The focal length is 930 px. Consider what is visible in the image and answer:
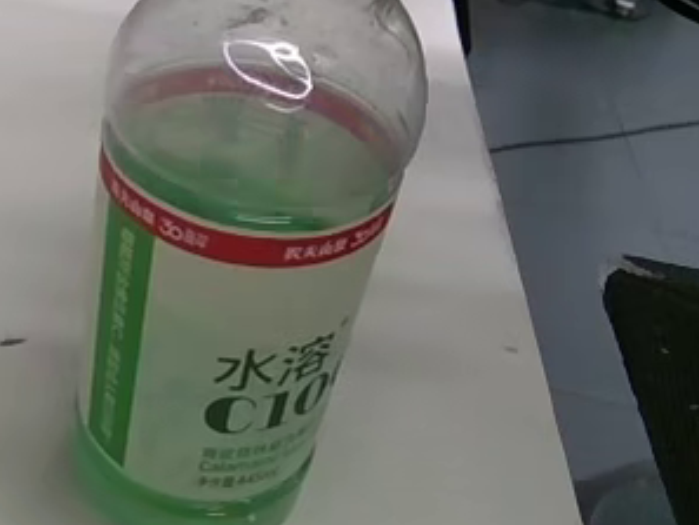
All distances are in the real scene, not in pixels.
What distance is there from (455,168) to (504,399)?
123 mm

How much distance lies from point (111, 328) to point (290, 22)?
0.257ft

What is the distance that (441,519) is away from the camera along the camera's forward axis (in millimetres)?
262

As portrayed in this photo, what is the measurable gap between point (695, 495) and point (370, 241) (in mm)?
110

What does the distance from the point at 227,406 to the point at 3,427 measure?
82mm

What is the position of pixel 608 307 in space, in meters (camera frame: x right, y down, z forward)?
(0.028, 0.005, 0.107)

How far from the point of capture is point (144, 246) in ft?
0.592

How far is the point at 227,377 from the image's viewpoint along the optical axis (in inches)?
7.75

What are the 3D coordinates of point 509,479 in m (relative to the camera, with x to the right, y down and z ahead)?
(0.044, 0.061, 0.280)

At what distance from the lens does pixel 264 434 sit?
0.697 feet

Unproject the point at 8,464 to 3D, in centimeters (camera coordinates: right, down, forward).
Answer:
(-9.0, 5.4, 23.8)

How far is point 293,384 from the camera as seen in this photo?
0.206 metres

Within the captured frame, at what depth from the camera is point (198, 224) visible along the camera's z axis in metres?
0.175

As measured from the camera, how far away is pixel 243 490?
0.732 ft

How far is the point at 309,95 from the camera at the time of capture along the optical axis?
16.7 centimetres

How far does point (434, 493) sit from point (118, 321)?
0.374 ft

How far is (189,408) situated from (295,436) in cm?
3.1

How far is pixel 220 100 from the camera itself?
0.164m
